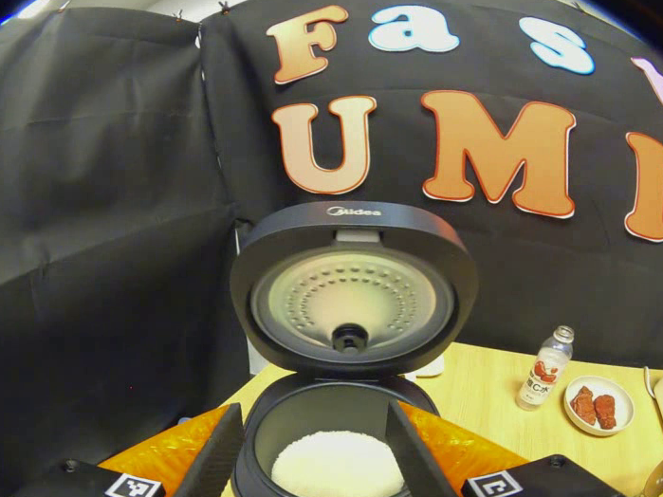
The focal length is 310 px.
Okay, the point at (393, 419) versus the point at (525, 169): which one's closer to the camera?
the point at (393, 419)
Checking: how far is the point at (464, 206) from my camera right now?
approximately 65.4 cm
Which is farther from the spot the photo was taken from, the point at (215, 277) or the point at (183, 208)?
the point at (215, 277)
distance from camera to the point at (61, 389)?
approximately 42.9 cm
